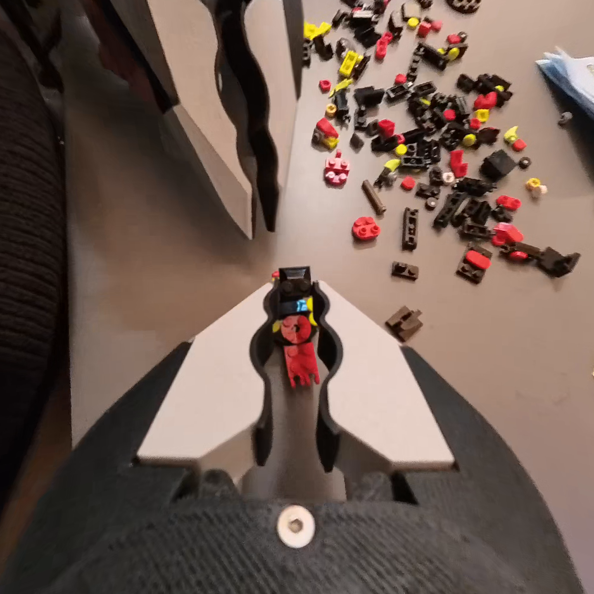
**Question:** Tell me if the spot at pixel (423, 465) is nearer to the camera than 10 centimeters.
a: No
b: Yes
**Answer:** b

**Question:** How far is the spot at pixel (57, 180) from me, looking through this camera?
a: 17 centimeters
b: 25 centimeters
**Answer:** a

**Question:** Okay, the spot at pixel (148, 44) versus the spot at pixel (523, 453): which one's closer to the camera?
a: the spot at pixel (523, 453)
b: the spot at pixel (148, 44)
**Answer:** b

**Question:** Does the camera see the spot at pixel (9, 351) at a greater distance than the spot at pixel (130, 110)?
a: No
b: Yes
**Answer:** a

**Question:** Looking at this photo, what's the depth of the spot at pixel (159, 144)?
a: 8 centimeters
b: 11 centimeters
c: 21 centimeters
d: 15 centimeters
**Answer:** c

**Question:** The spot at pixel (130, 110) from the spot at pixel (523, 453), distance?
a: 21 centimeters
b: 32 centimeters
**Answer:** b

